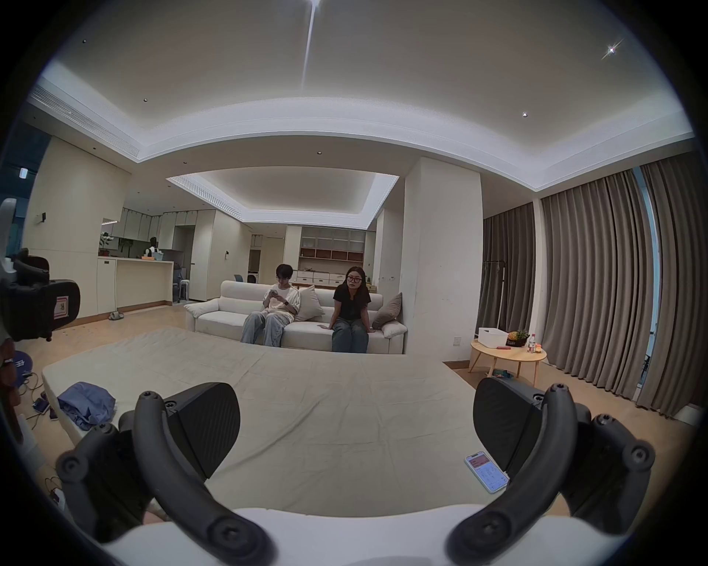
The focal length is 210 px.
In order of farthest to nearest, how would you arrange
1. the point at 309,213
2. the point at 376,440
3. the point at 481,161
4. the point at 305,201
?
the point at 309,213
the point at 305,201
the point at 481,161
the point at 376,440

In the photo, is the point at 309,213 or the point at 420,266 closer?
the point at 420,266

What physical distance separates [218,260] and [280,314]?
3983mm

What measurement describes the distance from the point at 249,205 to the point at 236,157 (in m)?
3.415

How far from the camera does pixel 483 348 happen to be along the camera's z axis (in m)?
1.601

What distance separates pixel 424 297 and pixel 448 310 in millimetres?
316

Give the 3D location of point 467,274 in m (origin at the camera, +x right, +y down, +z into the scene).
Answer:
(1.229, -0.098, 2.064)

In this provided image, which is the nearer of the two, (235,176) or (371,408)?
(371,408)

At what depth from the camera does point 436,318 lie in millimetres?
2061

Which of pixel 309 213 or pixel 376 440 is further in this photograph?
pixel 309 213

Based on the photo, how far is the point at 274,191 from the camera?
13.731ft

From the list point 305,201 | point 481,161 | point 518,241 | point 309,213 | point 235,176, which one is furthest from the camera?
point 309,213

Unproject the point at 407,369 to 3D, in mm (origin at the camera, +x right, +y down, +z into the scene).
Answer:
(298, 472, 1071)

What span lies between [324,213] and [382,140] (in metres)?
3.954

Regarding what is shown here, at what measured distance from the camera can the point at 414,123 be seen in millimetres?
1826

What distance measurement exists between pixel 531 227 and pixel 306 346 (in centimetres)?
361.0

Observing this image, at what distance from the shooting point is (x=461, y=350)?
210.1 centimetres

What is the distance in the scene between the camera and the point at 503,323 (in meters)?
3.045

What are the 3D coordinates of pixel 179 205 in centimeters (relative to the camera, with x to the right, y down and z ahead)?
(-432.2, -193.9, 380.3)

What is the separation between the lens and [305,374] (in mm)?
920

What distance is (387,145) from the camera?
1889 mm

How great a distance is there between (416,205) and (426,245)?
48.9 centimetres

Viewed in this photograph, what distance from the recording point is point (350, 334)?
2.083m
